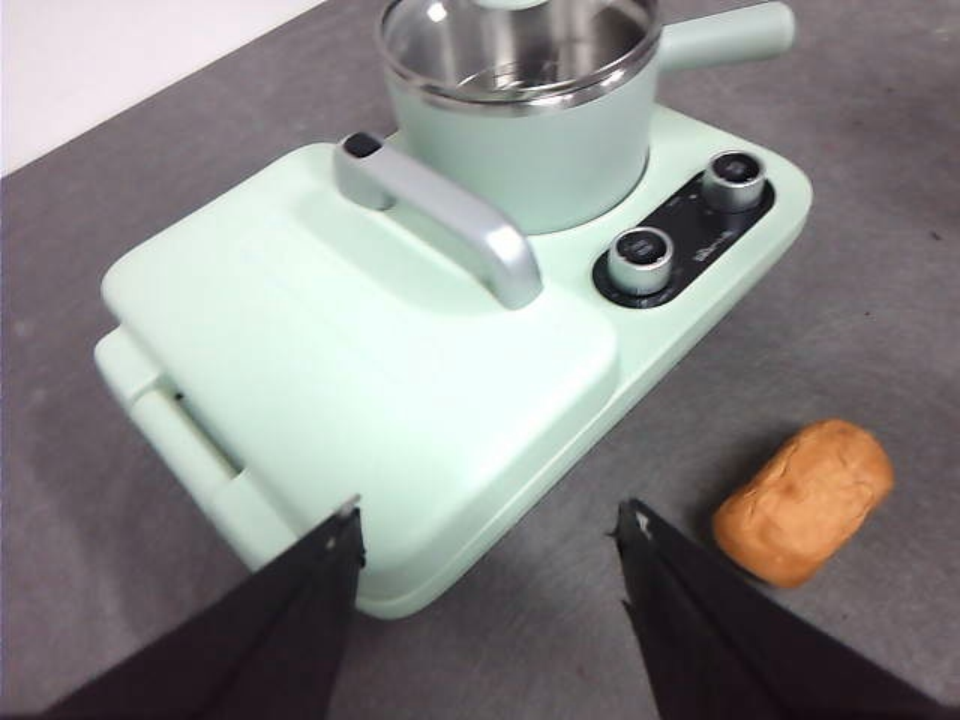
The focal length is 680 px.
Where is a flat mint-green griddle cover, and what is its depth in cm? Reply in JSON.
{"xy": [353, 338], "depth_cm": 32.8}
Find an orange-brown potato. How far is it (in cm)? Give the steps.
Position in the image: (806, 503)
Endpoints: (741, 565), (872, 435)
Apparent size = √((872 - 741)² + (565 - 435)²) = 185 px
Physical size ≈ 9.2 cm
Depth = focal length × physical size / apparent size = 680 × 9.2 / 185 = 33.8 cm
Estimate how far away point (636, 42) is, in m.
0.388
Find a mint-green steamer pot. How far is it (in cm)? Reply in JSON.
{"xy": [521, 138], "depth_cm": 35.3}
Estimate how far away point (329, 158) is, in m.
0.421
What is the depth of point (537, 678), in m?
0.313
